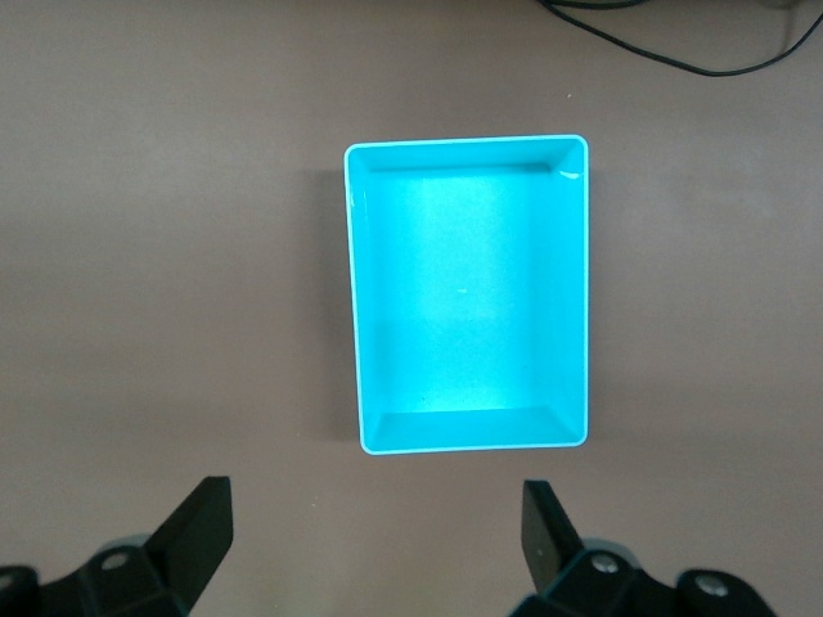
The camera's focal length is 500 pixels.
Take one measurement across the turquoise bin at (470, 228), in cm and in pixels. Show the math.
Physical size: about 31.3 cm
Opposite edges: (465, 138), (478, 449)
Apparent size = sqrt((478 - 465)^2 + (449 - 138)^2) = 311 px
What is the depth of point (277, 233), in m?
0.598
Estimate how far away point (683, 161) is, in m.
0.588
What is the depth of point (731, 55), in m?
0.572
